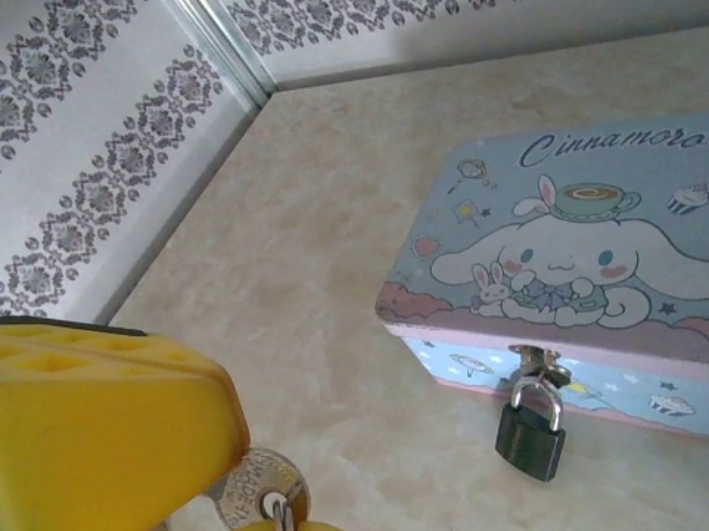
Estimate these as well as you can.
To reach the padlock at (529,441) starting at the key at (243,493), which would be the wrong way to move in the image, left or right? Left
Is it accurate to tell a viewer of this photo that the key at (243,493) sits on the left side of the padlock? Yes
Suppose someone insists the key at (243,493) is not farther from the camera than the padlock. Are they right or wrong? Right
